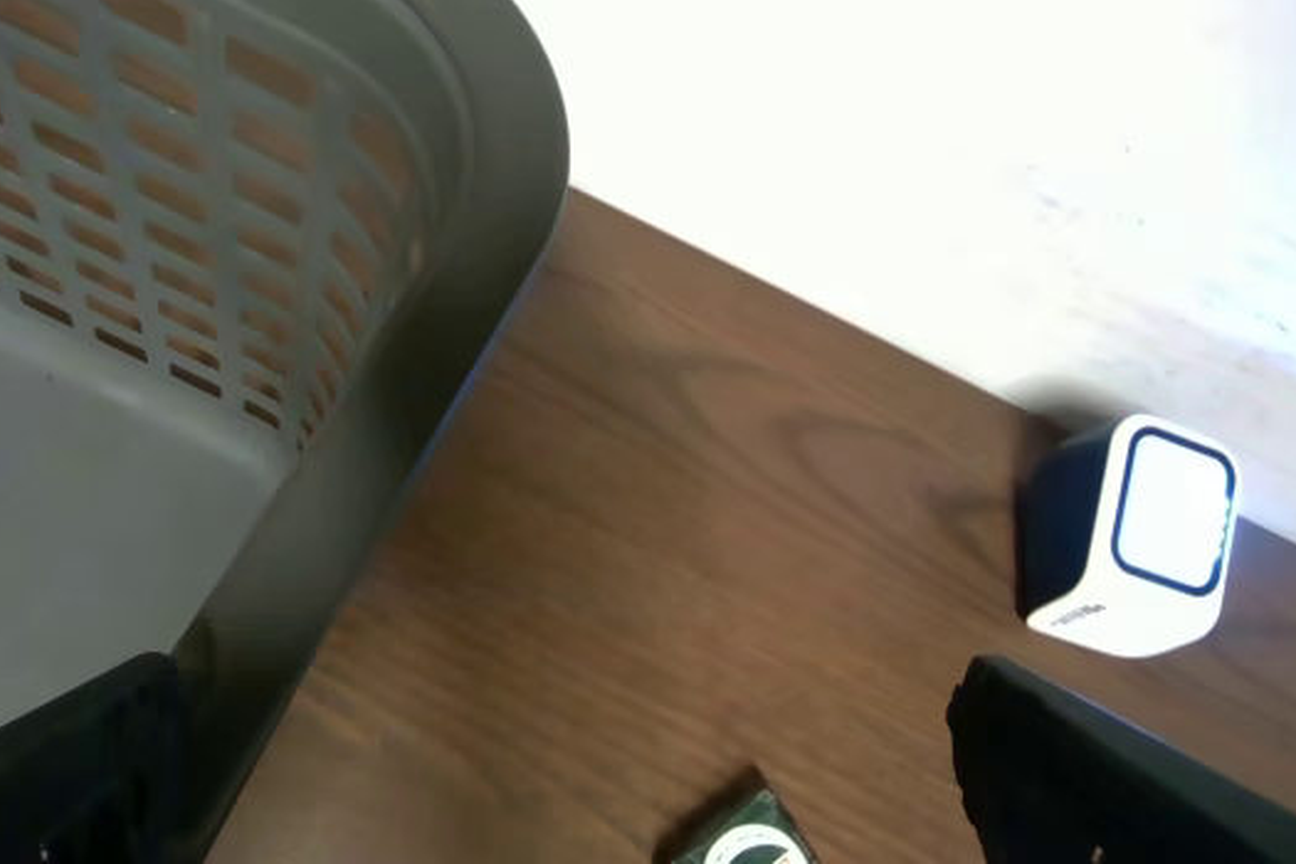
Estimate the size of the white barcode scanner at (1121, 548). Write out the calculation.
Real size ≈ 14.2 cm
Opposite edges: (1106, 651), (1142, 414)
Size in pixels = √((1142 − 1106)² + (651 − 414)²) = 240 px
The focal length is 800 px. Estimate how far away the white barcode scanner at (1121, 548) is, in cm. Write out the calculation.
Depth = focal length × real size / size in pixels = 800 × 14.2 / 240 = 47.3 cm
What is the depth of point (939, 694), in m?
0.44
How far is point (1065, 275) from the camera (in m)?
0.45
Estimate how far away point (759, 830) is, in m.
0.36
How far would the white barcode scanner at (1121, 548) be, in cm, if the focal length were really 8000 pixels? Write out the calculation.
Depth = focal length × real size / size in pixels = 8000 × 14.2 / 240 = 473.3 cm
